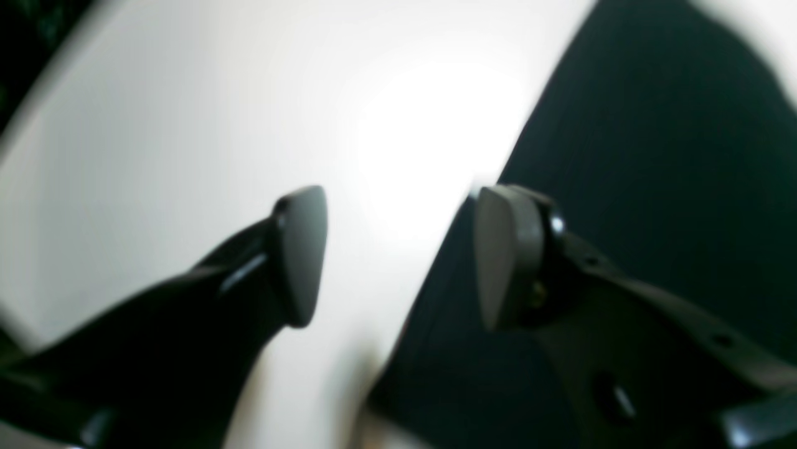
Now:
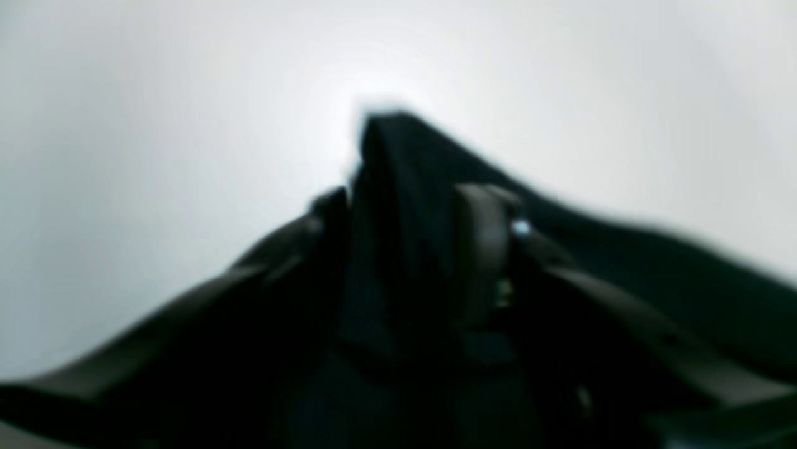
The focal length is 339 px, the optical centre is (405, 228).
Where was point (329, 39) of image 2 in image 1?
[486, 80]
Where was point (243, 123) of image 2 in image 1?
[430, 122]
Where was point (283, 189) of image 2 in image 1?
[449, 164]
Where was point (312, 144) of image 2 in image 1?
[469, 141]
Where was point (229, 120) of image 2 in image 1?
[422, 120]
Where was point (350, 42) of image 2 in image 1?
[498, 83]
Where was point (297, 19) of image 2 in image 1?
[468, 66]
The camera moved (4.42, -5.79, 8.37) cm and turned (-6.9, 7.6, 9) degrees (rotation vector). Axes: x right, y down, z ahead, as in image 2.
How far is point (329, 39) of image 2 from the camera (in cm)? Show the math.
Match in image 1: (486, 80)
Lens distortion: small
Without the rotation = (486, 80) rotated by (6.9, -7.6, -9) degrees = (415, 24)
Shift in x = 415 − 329 = 86 px
Pixels from centre = 415 − 405 = 10 px
Depth = (focal length × move right − pixels from centre × move ahead) / shift = (339 × 4.42 − 10 × 8.37) / 86 = (1498.38 − 83.7) / 86 = 1414.68 / 86 = 16.4 cm
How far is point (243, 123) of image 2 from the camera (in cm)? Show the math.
Match in image 1: (430, 122)
Lens distortion: small
Without the rotation = (430, 122) rotated by (6.9, -7.6, -9) degrees = (364, 76)
Shift in x = 364 − 243 = 121 px
Pixels from centre = 364 − 405 = -41 px
Depth = (focal length × move right − pixels from centre × move ahead) / shift = (339 × 4.42 − (-41) × 8.37) / 121 = (1498.38 − (-343.17)) / 121 = 1841.55 / 121 = 15.2 cm
